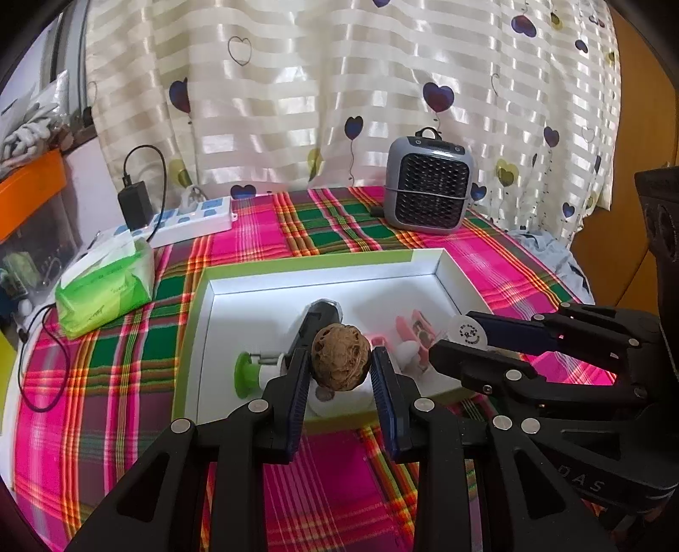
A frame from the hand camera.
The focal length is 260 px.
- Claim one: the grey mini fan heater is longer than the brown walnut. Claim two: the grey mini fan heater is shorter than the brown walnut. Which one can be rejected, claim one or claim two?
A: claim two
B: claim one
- A
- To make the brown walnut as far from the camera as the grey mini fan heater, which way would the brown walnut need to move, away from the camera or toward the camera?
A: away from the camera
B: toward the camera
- A
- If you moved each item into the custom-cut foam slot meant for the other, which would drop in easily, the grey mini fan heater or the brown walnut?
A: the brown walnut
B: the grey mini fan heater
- A
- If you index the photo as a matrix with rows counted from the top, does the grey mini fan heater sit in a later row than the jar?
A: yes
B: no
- B
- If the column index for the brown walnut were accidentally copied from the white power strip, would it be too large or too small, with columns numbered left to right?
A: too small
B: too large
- A
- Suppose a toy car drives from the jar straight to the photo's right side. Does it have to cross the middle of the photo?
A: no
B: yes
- A
